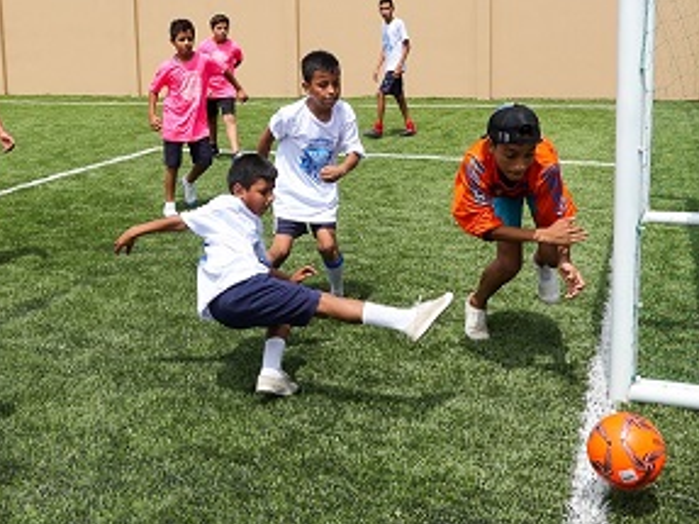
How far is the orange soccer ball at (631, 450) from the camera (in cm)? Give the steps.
Edge pixels: (585, 450), (666, 450)
Real size ≈ 26.8 cm
Apparent size = 666 - 585 = 81 px
Focal length ≈ 870 px
Depth = focal length · real size / apparent size = 870 · 26.8 / 81 = 287.9 cm
